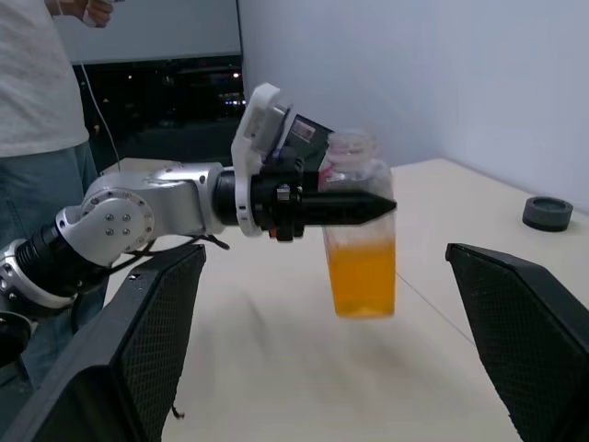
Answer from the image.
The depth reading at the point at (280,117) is 263 millimetres.
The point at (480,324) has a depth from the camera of 88 millimetres.
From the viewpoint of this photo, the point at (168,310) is 75 millimetres away.
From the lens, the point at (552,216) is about 554 millimetres away.
